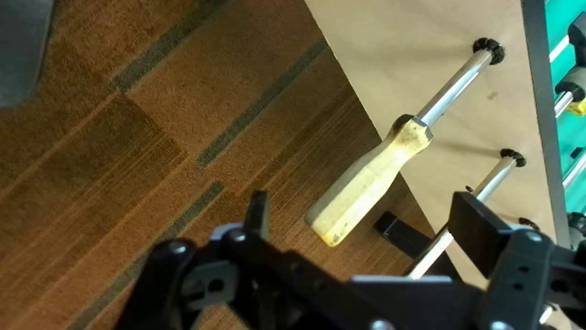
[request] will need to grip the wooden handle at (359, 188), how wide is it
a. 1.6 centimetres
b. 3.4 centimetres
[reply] b
